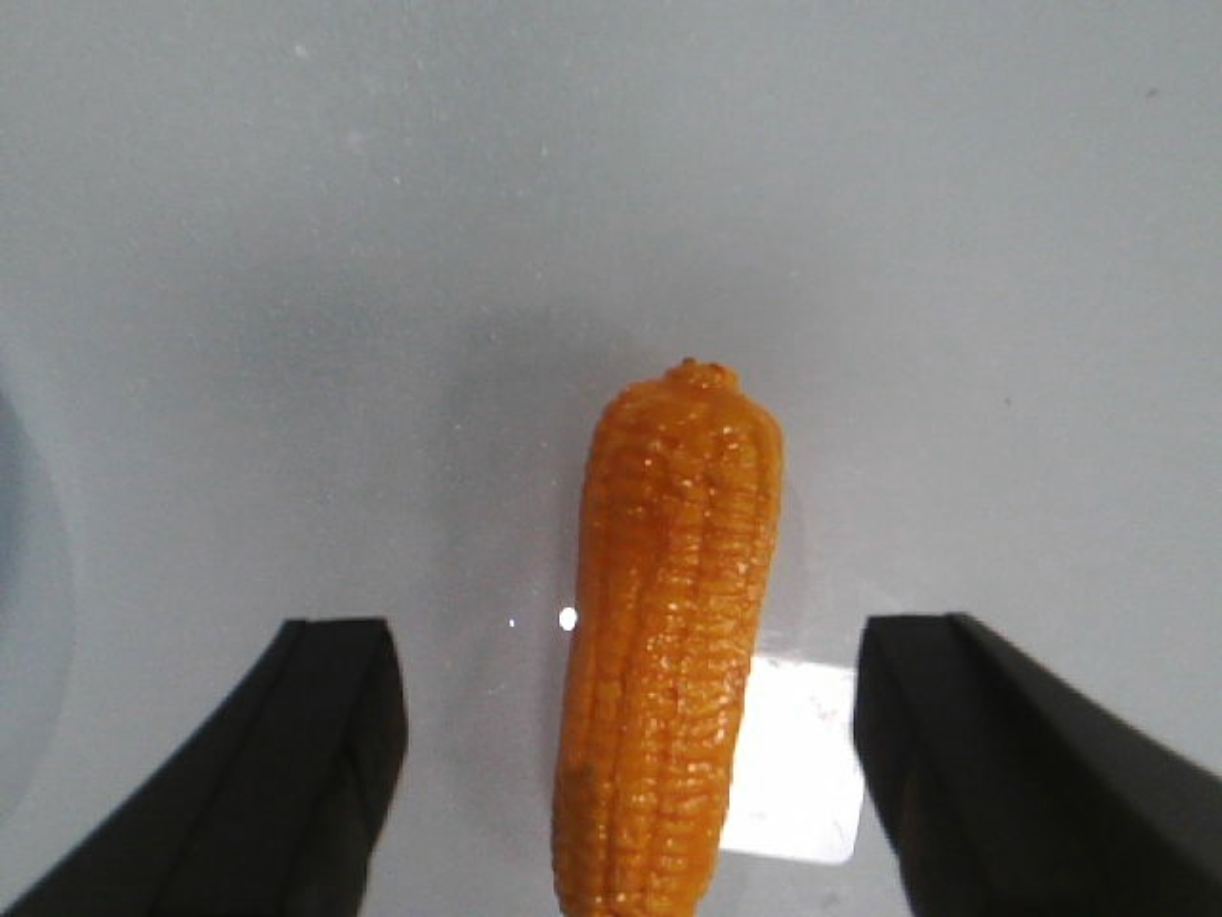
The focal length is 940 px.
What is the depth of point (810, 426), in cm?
23.2
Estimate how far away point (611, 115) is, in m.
0.231
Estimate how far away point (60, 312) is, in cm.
23.5
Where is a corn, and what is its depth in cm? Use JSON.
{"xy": [680, 501], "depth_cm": 18.6}
